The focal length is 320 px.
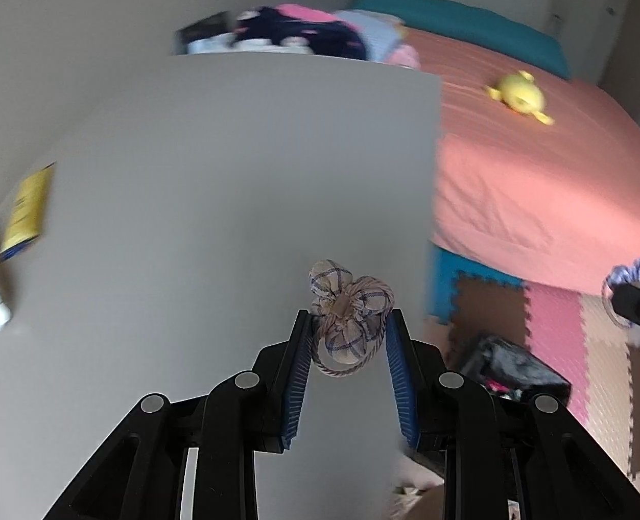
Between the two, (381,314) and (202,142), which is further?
(202,142)

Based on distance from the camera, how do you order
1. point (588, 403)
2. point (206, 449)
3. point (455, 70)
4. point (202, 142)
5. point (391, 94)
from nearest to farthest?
point (206, 449), point (202, 142), point (391, 94), point (588, 403), point (455, 70)

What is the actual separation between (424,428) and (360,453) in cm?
8.5

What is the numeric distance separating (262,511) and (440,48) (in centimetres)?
170.4

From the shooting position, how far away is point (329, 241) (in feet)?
0.666

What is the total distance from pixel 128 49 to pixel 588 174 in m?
1.236

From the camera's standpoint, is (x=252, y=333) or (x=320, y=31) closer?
(x=252, y=333)

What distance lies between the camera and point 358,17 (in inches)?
35.01

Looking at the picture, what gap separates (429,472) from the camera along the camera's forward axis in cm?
68.3

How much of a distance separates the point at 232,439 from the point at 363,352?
5.9cm

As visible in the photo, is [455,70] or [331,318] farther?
[455,70]

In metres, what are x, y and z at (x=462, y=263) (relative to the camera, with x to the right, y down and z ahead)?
(0.516, 0.013, 1.072)

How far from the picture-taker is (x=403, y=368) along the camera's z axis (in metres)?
0.086

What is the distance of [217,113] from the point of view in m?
0.303

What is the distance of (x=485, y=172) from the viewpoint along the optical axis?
2.454 ft

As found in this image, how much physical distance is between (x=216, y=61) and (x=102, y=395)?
1.528 feet

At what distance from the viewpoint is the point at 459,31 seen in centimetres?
132.5

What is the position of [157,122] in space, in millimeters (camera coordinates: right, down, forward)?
(-188, -153, 301)

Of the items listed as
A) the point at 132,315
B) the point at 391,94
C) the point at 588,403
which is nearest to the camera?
the point at 132,315

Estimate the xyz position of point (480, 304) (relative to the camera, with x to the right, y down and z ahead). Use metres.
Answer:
(0.543, 0.154, 0.977)

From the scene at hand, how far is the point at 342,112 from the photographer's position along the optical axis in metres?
0.295

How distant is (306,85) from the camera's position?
334 millimetres

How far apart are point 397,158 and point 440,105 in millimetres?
131
